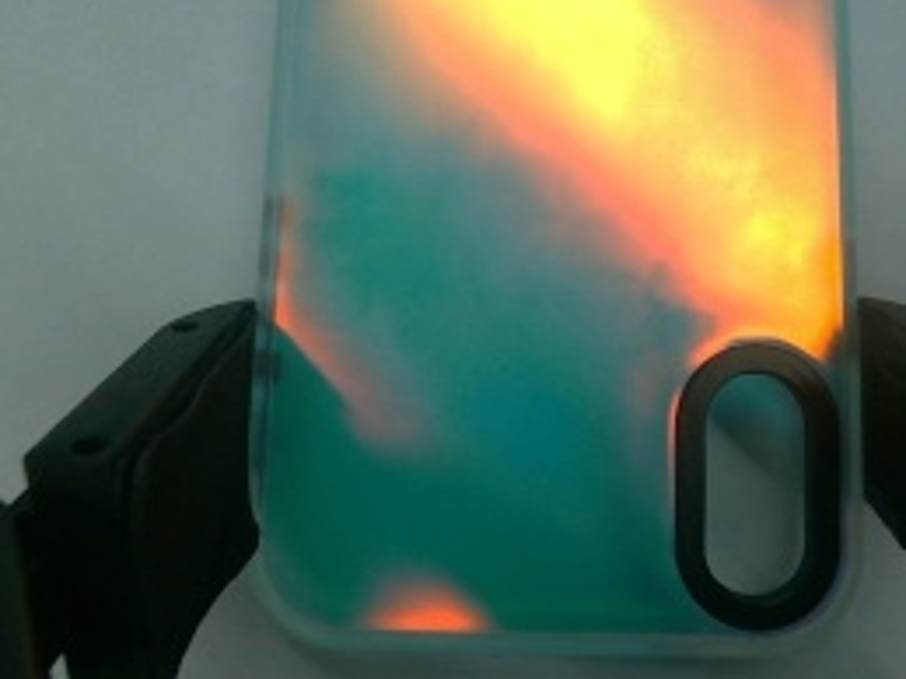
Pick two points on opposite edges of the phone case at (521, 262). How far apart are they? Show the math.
True span ~ 6.5 cm
Edge pixels: (264, 262), (844, 262)
Span in pixels = 844 - 264 = 580 px
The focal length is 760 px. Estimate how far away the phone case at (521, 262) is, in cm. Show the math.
Distance = focal length * true span / span in pixels = 760 * 6.5 / 580 = 8.5 cm
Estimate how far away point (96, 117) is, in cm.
11.0
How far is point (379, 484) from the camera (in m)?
0.08
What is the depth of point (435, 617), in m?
0.08
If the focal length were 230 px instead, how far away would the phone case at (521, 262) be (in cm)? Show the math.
Distance = focal length * true span / span in pixels = 230 * 6.5 / 580 = 2.6 cm
